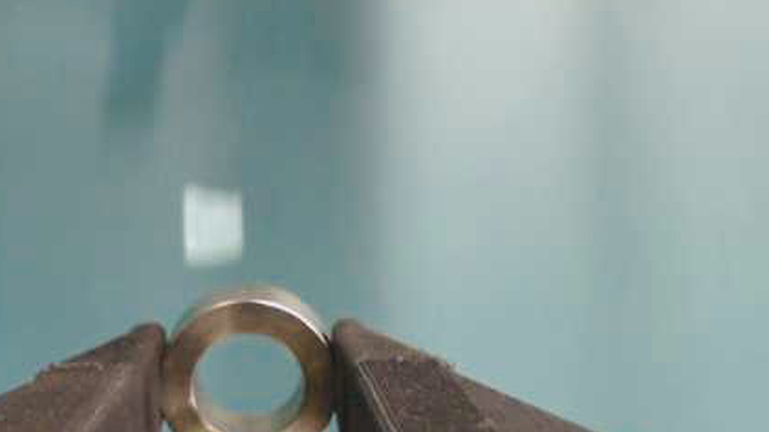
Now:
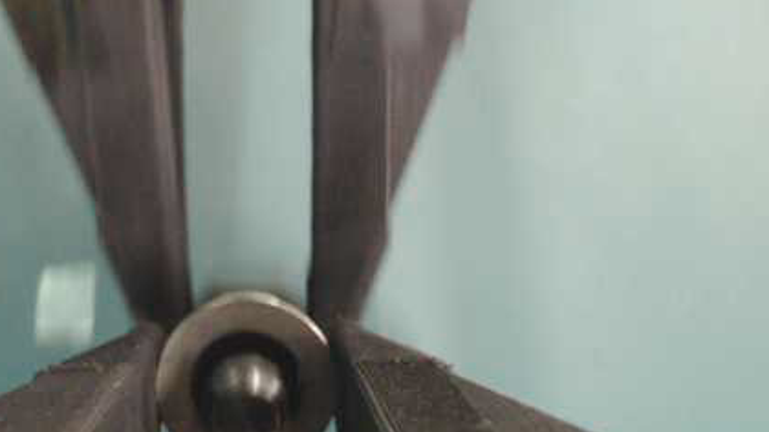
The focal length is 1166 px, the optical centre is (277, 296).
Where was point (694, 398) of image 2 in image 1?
out of view
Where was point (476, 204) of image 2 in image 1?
out of view
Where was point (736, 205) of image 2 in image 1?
out of view
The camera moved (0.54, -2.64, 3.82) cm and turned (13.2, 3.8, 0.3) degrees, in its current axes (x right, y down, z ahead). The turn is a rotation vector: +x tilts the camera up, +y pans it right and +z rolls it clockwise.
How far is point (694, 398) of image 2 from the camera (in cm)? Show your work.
Same point in image 1: out of view, so can't triangulate
Estimated depth ~ 21.9 cm
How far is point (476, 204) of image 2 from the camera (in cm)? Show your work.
Same point in image 1: out of view, so can't triangulate
Estimated depth ~ 23.0 cm
